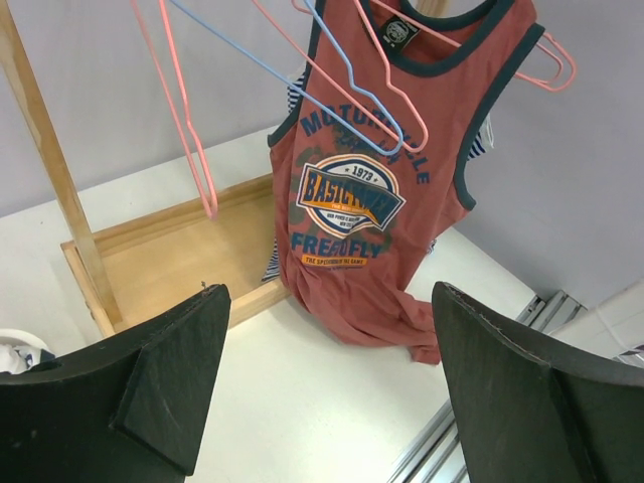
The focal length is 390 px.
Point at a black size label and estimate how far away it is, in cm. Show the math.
Pixel: (398, 32)
Opposite edges: (387, 21), (408, 42)
Size in pixels = sqrt((408 - 387)**2 + (42 - 21)**2) = 30 px
True size ~ 3.6 cm
Distance = focal length * true size / size in pixels = 390 * 3.6 / 30 = 46.8 cm
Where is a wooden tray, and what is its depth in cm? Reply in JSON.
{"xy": [159, 257], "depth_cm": 66.8}
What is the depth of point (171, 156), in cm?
83.7
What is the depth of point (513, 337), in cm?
9.1
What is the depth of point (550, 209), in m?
0.750
